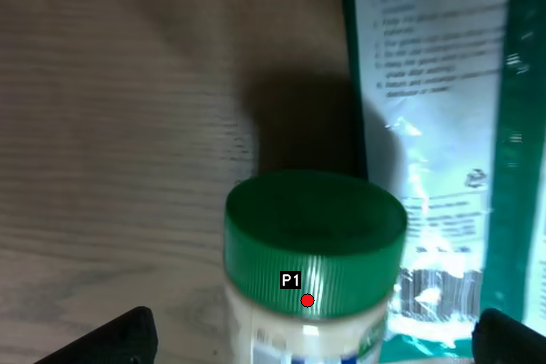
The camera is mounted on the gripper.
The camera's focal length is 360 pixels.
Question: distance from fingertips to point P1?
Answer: 1.4 cm

